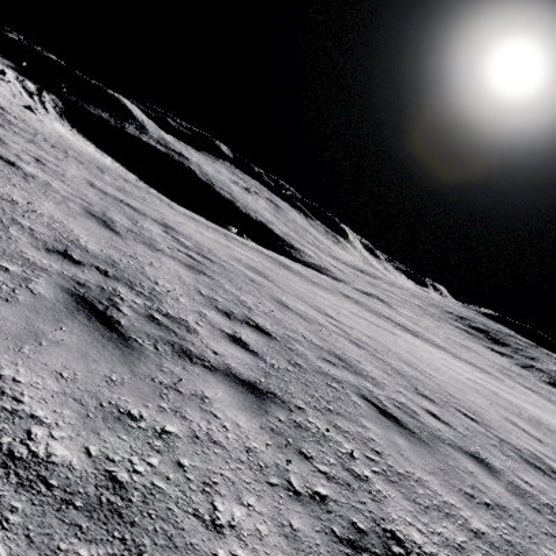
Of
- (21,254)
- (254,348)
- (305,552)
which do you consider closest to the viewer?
(305,552)

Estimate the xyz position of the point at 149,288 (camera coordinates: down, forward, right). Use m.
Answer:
(0.16, 5.88, -1.67)

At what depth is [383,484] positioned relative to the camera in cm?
411

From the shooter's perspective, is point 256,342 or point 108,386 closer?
point 108,386

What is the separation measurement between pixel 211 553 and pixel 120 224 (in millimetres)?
7300

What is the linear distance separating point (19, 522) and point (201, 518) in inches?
37.6

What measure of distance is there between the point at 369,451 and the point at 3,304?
12.4ft

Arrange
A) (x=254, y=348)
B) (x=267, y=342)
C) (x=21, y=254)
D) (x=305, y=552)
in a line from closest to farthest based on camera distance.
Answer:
(x=305, y=552) → (x=21, y=254) → (x=254, y=348) → (x=267, y=342)

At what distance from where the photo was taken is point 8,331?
11.0ft

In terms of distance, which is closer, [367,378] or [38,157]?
[367,378]

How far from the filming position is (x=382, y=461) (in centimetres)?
460

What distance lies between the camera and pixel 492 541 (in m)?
4.13

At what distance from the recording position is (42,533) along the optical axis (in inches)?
79.2

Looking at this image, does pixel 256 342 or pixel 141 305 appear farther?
pixel 256 342

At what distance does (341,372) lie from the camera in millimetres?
6928

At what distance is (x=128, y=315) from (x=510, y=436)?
8.77 meters

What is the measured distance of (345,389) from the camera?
625cm

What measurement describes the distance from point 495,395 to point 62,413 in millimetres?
17655

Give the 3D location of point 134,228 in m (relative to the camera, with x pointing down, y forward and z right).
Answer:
(-0.96, 9.06, -2.85)

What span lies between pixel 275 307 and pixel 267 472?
5764 mm

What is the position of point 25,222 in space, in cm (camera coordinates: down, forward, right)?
(-66, 568, -310)

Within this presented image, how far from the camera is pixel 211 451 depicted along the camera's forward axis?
3235 millimetres

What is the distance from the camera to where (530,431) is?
11.6 m
